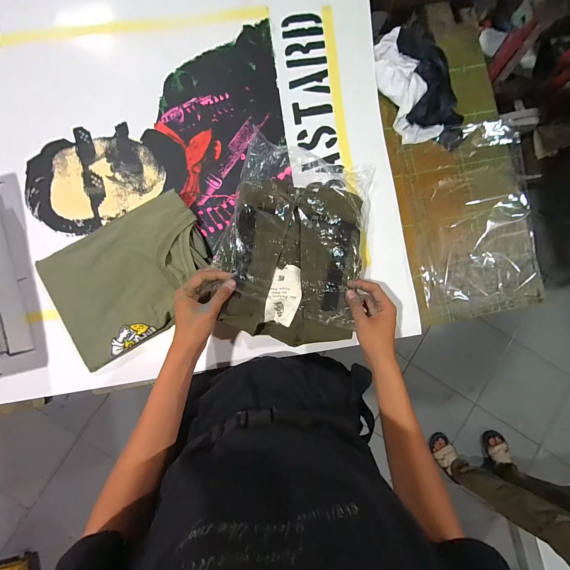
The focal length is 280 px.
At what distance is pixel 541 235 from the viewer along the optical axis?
1583 mm

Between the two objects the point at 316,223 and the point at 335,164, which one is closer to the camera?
the point at 316,223

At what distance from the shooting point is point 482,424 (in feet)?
4.39

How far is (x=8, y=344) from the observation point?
0.47 metres

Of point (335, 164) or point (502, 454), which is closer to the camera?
point (335, 164)

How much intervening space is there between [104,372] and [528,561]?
75.54 inches

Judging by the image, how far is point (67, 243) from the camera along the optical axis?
523mm

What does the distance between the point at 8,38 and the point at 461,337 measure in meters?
1.96

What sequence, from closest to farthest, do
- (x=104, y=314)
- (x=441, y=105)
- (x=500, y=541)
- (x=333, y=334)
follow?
(x=333, y=334) < (x=104, y=314) < (x=441, y=105) < (x=500, y=541)

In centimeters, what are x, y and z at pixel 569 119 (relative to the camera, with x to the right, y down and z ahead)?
(130.1, -75.9, 127.5)

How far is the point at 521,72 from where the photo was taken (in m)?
1.03

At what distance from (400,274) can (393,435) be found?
0.28 meters

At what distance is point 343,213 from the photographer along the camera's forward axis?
499 millimetres

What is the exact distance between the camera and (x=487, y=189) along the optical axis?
54.8cm

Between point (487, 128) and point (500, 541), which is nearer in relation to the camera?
point (487, 128)

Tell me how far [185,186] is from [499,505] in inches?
58.22

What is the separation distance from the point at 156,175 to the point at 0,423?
1644mm

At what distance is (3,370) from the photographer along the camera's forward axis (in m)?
0.46

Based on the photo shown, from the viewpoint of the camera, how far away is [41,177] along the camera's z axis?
1.724ft

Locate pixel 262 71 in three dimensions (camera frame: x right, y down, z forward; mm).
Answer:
(-44, -410, 534)

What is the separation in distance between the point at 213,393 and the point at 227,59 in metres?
0.61

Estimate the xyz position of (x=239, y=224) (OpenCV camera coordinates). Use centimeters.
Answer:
(-7.9, -10.5, 47.9)

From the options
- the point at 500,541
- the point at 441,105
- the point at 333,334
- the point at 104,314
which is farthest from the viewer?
the point at 500,541
